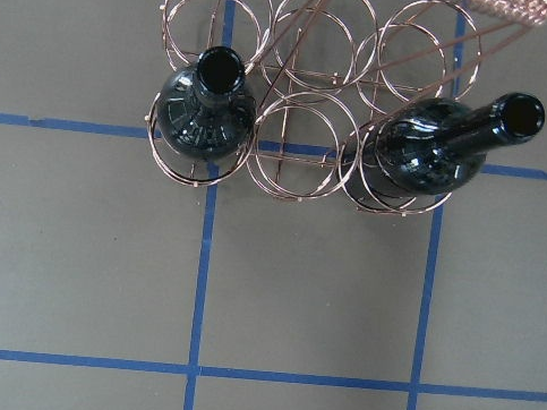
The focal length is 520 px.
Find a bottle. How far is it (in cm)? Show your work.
Position in the image: (427, 151)
Opposite edges: (450, 99), (457, 188)
Apparent size = sqrt((457 - 450)**2 + (188 - 99)**2) = 89 px
Real size ~ 6.4 cm
Depth = focal length * real size / apparent size = 520 * 6.4 / 89 = 37.4 cm
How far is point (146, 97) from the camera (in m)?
0.525
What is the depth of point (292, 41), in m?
0.530
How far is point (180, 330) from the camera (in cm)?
54.3
